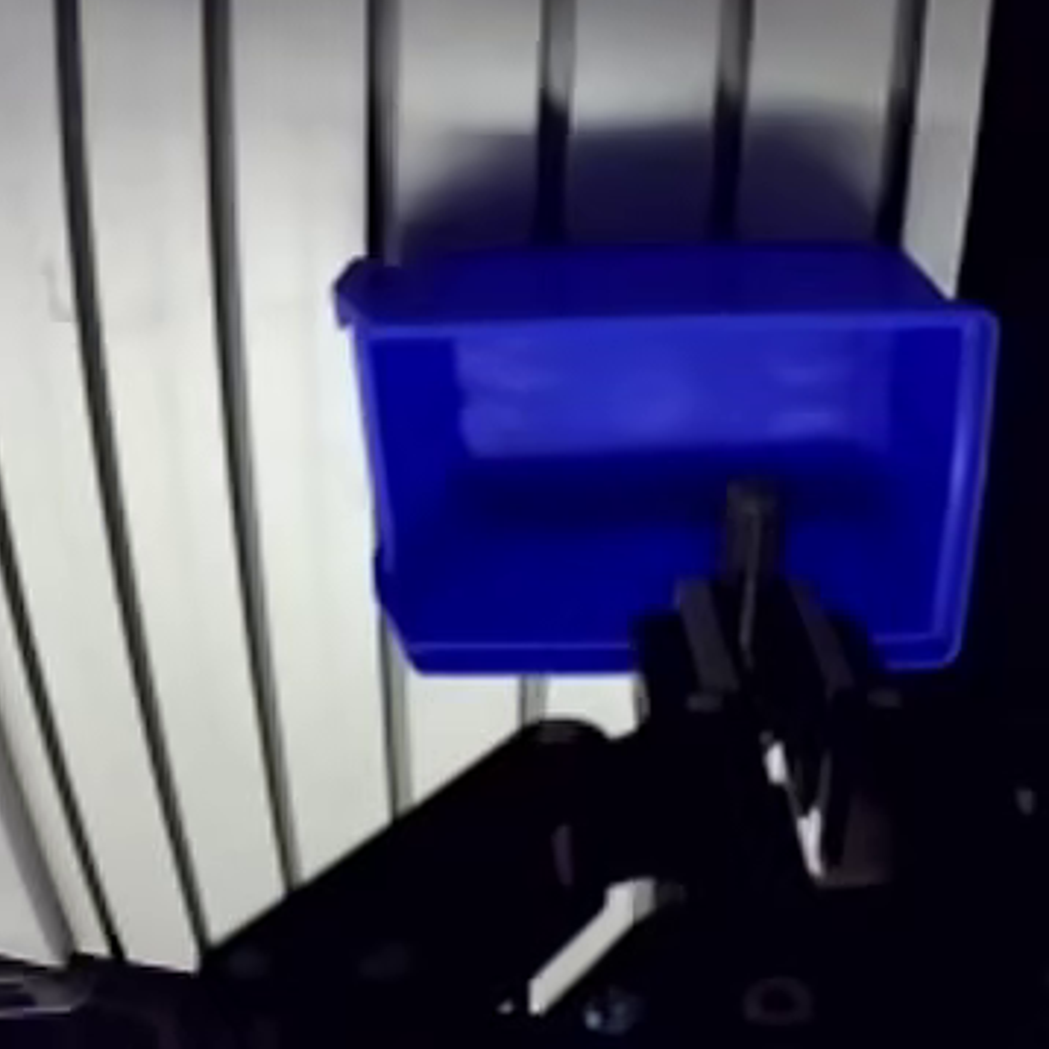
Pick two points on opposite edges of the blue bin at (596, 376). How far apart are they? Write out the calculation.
Physical size ≈ 16.9 cm
Opposite edges: (373, 460), (983, 460)
Apparent size = 983 - 373 = 610 px
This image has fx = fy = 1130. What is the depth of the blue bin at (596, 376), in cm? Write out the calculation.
Depth = focal length * physical size / apparent size = 1130 * 16.9 / 610 = 31.3 cm
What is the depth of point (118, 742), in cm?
42.7
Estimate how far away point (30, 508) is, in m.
0.378
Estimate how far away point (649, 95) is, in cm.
30.3
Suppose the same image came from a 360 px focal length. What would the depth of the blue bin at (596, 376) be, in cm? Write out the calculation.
Depth = focal length * physical size / apparent size = 360 * 16.9 / 610 = 10.0 cm
